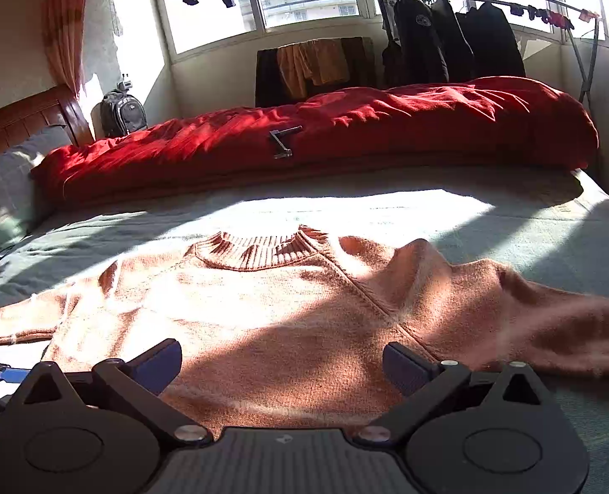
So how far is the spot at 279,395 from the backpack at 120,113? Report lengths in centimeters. Around 187.8 cm, point to point.
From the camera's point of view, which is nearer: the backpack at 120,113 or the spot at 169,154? That would be the spot at 169,154.
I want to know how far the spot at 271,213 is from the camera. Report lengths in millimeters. About 459 mm from the camera.
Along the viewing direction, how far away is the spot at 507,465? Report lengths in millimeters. That's 39 mm.
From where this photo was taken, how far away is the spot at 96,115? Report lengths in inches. I'd estimate 56.1 in.
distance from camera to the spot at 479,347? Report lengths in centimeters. Maybe 19.8 cm.
